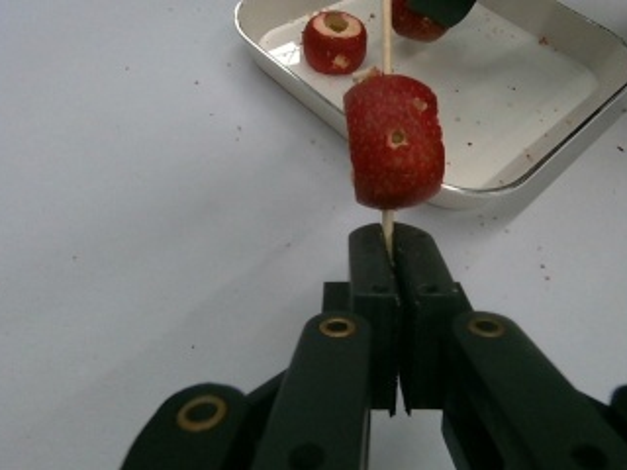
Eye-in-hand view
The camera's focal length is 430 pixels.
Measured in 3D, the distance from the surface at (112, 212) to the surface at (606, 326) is 7 inches.
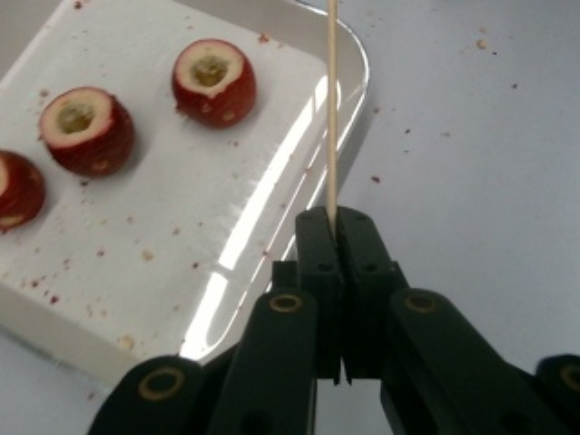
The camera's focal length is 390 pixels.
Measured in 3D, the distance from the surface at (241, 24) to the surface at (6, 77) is 4 inches.
